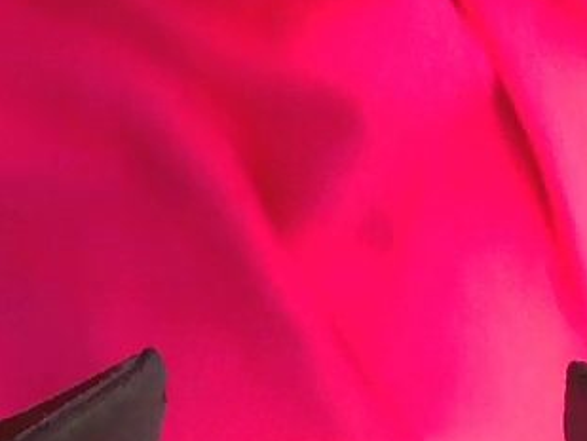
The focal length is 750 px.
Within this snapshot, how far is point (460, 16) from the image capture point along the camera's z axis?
0.186m

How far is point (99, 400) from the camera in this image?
0.121 metres

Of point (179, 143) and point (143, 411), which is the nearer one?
point (143, 411)

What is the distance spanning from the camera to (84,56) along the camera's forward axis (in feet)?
0.498

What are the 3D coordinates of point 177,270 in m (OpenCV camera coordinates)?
(-0.026, 0.012, 0.175)

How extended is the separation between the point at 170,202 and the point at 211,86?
0.027m

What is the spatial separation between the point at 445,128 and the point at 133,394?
104 millimetres

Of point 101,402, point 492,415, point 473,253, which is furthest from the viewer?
point 492,415

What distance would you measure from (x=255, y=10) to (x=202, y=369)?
0.085 meters

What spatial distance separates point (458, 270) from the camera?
0.209 meters

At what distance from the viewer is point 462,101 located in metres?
0.192

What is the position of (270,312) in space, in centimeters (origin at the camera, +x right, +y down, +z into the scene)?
(-0.5, 2.3, 18.8)

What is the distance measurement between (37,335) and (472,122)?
118mm

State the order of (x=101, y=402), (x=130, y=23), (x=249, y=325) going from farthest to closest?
1. (x=249, y=325)
2. (x=130, y=23)
3. (x=101, y=402)

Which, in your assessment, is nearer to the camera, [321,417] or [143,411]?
[143,411]

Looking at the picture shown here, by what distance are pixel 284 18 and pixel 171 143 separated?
0.036 metres

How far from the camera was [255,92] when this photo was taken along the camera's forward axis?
169 millimetres

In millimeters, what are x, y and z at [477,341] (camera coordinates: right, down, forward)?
(57, 37, 222)

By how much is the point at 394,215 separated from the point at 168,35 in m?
0.073

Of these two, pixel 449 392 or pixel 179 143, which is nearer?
pixel 179 143

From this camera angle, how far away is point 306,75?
0.172 m

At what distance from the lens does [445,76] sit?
188 millimetres

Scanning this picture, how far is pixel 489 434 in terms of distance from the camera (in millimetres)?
238
